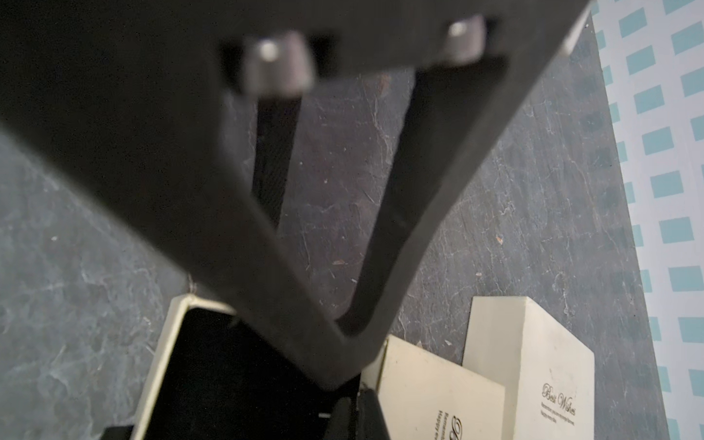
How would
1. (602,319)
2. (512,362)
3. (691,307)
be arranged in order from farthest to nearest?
(691,307) > (602,319) > (512,362)

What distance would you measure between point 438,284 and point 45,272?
17.7cm

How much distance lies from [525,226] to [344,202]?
0.186 meters

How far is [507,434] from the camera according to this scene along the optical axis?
15.6 cm

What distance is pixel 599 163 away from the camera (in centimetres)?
42.0

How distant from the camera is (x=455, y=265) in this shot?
21.1cm

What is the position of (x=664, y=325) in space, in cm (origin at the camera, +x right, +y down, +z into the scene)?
(42.6, 13.6, 44.0)

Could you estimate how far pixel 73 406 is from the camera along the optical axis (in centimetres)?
9.3

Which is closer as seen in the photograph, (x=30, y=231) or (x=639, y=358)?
(x=30, y=231)

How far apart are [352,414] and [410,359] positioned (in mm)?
47

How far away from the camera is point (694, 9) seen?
46.5 cm

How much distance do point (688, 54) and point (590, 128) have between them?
192 millimetres

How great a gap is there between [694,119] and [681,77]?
0.062 m

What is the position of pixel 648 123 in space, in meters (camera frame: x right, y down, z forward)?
(0.435, -0.130, 0.488)

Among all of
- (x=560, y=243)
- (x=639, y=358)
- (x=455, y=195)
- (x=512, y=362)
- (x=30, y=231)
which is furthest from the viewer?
(x=639, y=358)

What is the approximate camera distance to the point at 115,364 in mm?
100

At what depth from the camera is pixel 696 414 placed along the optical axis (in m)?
0.405

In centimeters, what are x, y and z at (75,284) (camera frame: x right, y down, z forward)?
(-8.5, 1.9, 9.9)

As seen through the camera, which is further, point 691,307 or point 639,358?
point 691,307

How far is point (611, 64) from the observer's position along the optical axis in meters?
0.534

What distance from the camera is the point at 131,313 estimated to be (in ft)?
0.347

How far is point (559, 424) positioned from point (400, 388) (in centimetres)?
12.9
